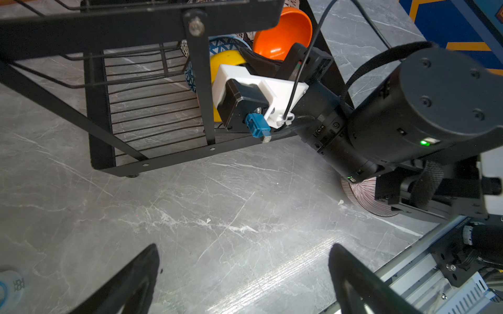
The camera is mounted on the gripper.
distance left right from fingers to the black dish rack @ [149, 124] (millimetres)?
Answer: Around 174 mm to the left.
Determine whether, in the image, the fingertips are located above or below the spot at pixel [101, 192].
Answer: The fingertips appear below the spot at pixel [101, 192] in the image.
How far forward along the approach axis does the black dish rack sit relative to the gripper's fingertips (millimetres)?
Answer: 242 mm more.
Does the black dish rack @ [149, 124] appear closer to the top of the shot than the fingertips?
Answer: Yes.
